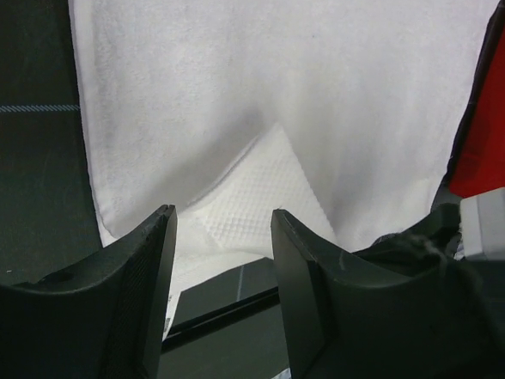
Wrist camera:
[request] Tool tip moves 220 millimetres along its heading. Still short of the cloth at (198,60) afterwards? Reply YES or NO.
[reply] NO
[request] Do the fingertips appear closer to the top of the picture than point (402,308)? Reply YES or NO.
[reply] YES.
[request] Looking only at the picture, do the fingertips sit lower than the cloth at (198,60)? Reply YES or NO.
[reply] YES.
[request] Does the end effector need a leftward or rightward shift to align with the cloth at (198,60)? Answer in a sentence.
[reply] The answer is left.
